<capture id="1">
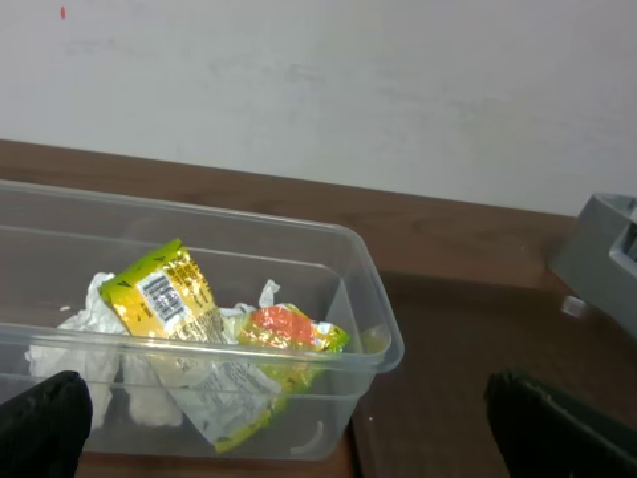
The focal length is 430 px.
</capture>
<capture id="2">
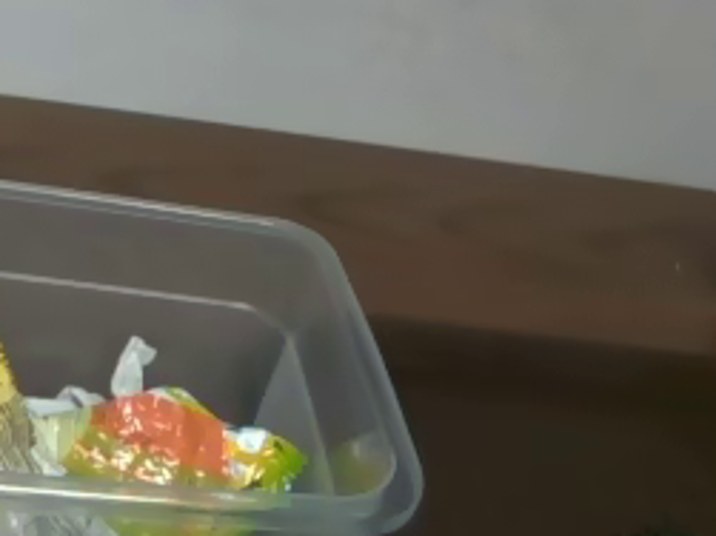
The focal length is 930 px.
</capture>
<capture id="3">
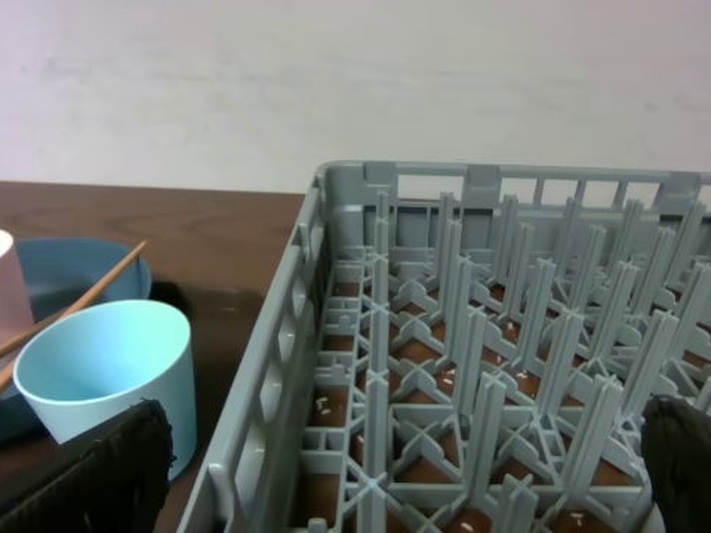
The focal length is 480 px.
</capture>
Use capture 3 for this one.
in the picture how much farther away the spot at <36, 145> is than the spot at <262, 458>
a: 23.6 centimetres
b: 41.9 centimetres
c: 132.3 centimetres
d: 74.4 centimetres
b
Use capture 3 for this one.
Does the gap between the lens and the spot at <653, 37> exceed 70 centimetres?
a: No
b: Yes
a
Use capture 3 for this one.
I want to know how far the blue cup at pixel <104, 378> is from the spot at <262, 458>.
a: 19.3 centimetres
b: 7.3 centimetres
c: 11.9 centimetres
c
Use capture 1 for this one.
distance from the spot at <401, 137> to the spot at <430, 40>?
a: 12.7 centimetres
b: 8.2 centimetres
a
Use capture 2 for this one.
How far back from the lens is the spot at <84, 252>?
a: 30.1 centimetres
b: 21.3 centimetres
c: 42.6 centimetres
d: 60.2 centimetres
a
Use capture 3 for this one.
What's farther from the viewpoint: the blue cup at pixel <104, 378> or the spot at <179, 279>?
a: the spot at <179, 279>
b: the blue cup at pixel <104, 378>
a
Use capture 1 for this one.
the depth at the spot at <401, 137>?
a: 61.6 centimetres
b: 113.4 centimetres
a
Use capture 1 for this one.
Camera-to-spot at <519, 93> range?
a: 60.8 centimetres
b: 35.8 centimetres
a
